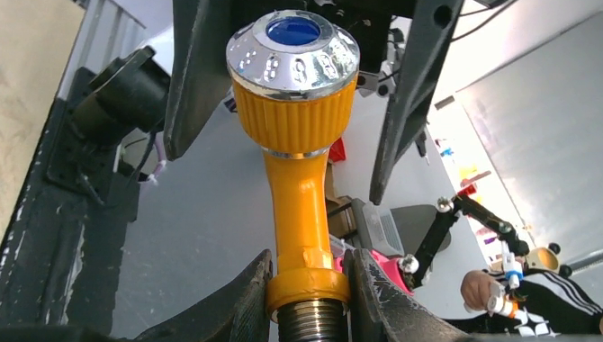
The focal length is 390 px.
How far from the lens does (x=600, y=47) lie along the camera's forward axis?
2.619 metres

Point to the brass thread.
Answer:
[311, 328]

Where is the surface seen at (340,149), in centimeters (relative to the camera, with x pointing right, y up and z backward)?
(33.7, 17.5, -326.6)

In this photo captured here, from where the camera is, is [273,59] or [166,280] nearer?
[273,59]

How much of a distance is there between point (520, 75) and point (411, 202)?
136.9 centimetres

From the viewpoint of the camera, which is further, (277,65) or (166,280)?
(166,280)

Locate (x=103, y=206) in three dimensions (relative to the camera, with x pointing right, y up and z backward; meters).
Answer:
(-0.239, -0.044, -0.491)

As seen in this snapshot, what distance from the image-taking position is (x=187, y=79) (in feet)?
0.560

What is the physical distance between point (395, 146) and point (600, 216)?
280.2 centimetres

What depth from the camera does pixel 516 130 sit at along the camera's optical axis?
2764 millimetres

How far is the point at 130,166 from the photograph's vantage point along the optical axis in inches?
21.91

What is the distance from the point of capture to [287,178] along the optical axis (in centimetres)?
13.2

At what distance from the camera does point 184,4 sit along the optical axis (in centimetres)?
17.0

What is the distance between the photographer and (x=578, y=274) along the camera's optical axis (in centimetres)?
220.6

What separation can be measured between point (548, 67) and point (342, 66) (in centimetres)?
335.4

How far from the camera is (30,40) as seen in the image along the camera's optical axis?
1.764 ft

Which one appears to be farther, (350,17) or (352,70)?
(350,17)

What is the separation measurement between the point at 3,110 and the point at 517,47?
3273 millimetres
